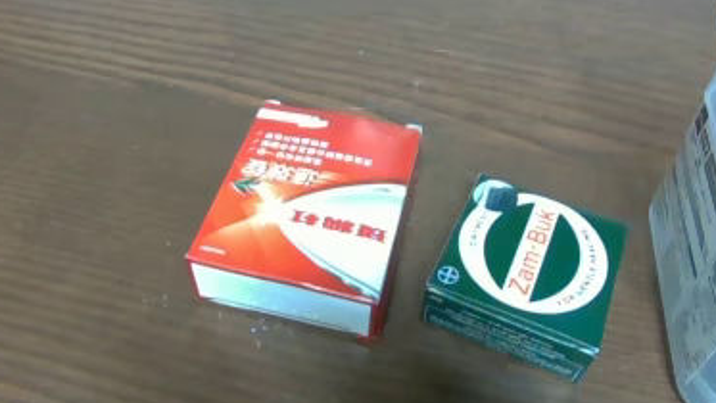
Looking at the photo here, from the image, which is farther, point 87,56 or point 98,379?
point 87,56

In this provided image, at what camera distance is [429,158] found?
29.8cm

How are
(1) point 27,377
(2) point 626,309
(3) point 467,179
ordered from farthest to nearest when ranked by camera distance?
(3) point 467,179
(2) point 626,309
(1) point 27,377

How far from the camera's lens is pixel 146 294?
0.243 m

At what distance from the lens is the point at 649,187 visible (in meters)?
0.292

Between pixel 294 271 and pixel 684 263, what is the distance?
0.459 feet

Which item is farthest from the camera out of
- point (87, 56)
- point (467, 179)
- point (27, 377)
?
point (87, 56)

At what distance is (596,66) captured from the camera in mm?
352

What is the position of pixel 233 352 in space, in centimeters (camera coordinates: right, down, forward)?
(-4.6, 5.6, 22.8)

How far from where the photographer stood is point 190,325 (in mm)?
235

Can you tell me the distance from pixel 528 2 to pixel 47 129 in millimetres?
283

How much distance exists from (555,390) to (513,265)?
48 mm

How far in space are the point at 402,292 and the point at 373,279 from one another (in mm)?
35

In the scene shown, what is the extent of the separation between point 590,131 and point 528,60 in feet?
0.198

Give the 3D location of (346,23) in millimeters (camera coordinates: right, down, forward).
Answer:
(-7, -102, 368)

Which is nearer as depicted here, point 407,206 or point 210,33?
point 407,206

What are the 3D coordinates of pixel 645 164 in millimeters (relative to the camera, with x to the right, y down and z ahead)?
(140, -18, 302)

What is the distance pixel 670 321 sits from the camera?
0.230 m

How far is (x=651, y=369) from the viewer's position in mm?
230

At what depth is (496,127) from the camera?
12.39 inches

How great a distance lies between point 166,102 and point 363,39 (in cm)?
11.6

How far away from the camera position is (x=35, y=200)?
0.891ft

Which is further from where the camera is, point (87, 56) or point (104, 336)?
point (87, 56)
